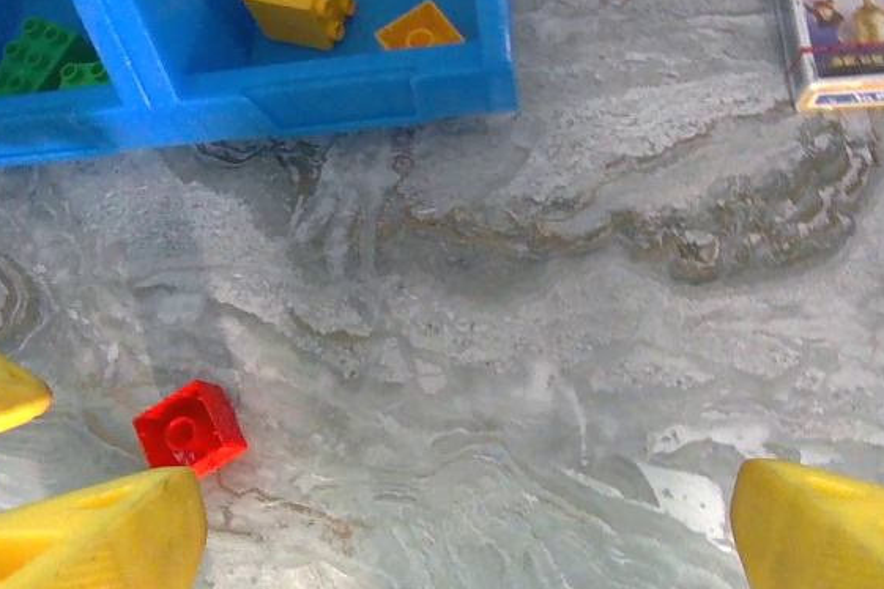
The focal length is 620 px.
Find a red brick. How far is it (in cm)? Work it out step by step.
Location: (189, 429)
Edges: (171, 395), (209, 473)
Apparent size = sqrt((209 - 171)^2 + (473 - 395)^2) = 87 px
Real size: about 3.5 cm
Distance from the camera = focal length * real size / apparent size = 620 * 3.5 / 87 = 24.9 cm
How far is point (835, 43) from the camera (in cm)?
26.2
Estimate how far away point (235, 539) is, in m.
0.251
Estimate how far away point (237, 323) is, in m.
0.281
